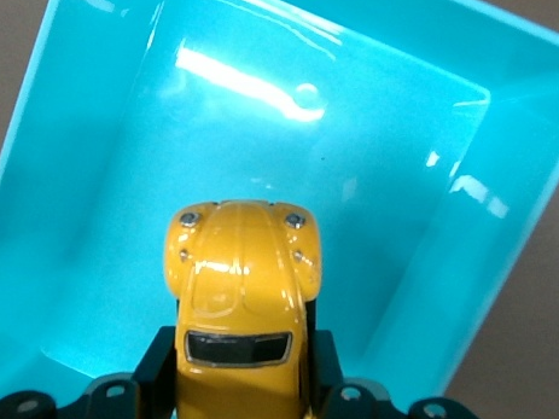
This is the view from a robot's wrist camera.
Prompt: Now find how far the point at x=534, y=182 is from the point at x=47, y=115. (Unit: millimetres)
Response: 244 millimeters

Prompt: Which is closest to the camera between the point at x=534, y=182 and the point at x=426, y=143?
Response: the point at x=534, y=182

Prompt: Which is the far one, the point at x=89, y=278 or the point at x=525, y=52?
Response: the point at x=89, y=278

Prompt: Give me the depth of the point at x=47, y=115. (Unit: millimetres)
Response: 242 millimeters

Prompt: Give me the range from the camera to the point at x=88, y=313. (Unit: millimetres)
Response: 342 millimeters

